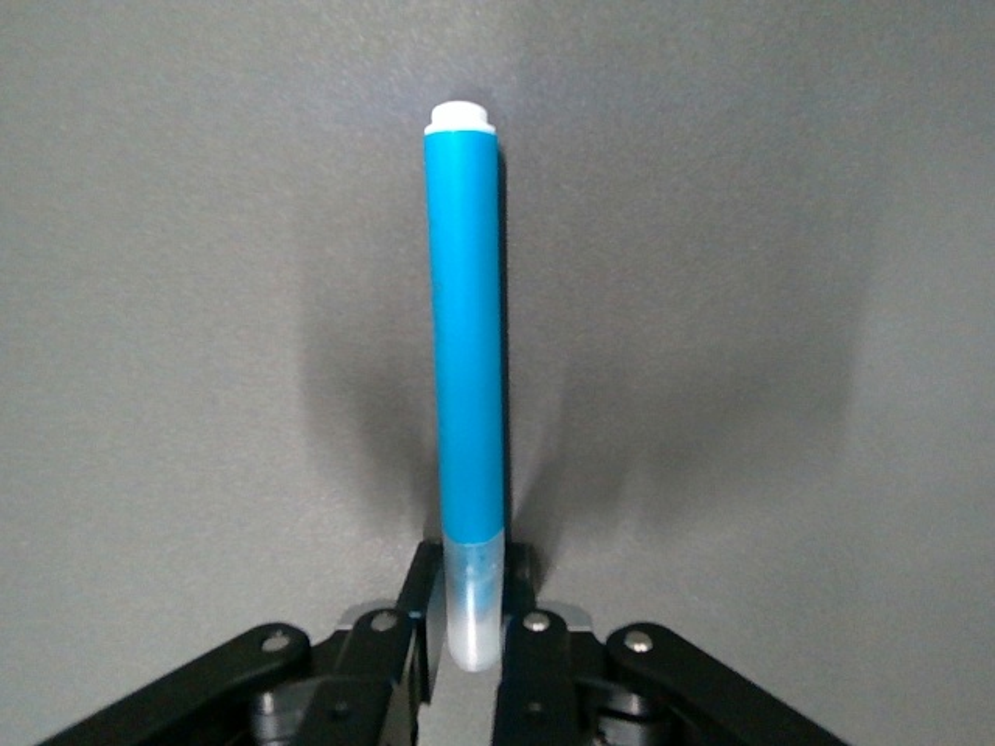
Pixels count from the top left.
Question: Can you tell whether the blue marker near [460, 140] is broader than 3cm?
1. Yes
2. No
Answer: 2

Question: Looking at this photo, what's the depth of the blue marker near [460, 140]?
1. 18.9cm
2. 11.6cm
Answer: 2

